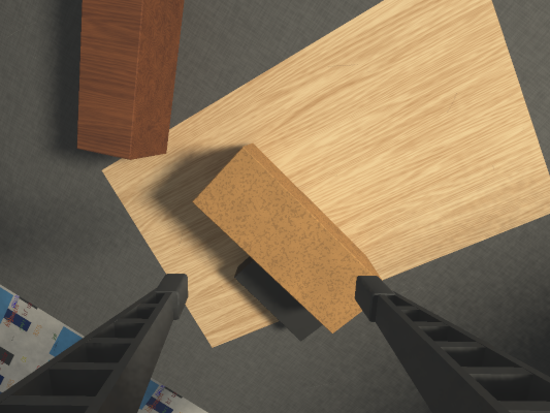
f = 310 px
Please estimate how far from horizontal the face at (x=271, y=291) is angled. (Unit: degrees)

0°.

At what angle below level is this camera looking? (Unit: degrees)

77°.

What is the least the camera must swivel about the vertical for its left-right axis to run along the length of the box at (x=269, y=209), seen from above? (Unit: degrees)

45°.

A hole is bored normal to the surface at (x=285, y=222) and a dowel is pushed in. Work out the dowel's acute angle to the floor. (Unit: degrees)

90°.

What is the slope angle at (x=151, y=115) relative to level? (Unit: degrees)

90°.

